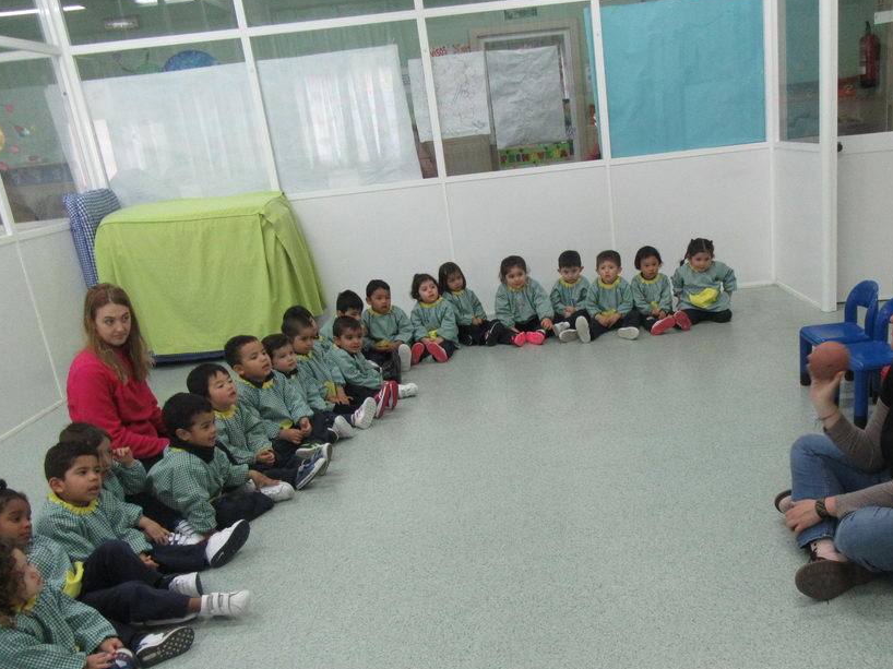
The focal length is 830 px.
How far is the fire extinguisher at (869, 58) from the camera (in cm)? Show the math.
Edges: (868, 20), (868, 89)
Real span ≈ 38.6 cm
Apparent span = 89 − 20 = 69 px
Depth = focal length × real span / apparent span = 830 × 38.6 / 69 = 464.3 cm
